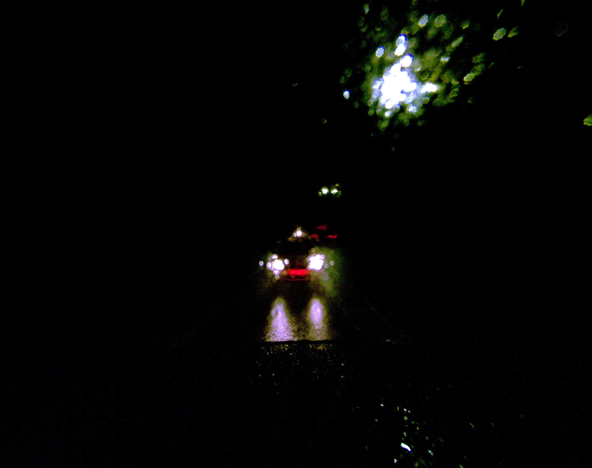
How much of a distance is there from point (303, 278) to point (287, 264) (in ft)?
2.01

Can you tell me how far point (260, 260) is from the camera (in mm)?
14531

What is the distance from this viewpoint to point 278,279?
614 cm

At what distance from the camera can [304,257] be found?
6.77 meters

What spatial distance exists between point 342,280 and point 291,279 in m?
2.29

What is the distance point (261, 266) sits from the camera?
11.3 metres

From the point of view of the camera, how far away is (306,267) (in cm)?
620

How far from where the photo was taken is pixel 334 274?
28.2 ft

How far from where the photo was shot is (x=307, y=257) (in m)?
6.57

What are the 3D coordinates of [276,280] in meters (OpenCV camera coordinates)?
(-0.59, 1.29, 6.13)

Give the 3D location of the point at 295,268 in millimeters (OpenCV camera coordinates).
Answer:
(-56, 949, 6180)

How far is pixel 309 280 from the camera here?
605 centimetres

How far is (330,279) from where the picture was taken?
25.2ft

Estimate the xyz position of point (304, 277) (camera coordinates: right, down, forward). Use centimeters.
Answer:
(22, 121, 607)
